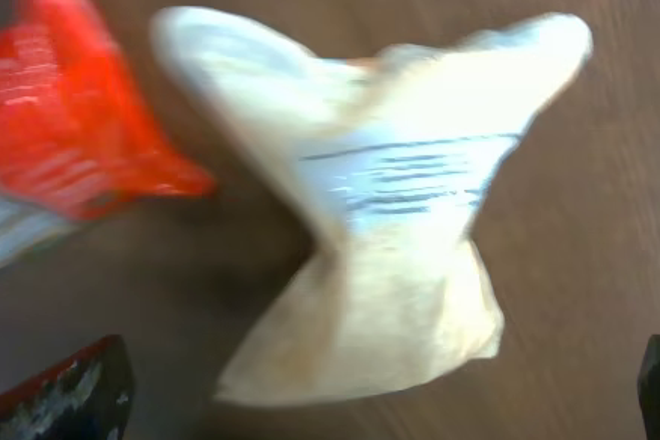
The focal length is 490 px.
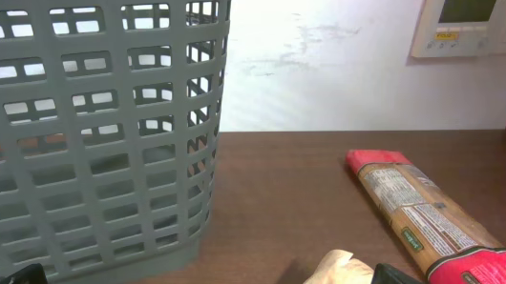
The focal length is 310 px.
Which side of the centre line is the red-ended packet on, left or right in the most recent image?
Right

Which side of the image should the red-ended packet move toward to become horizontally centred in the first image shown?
Right

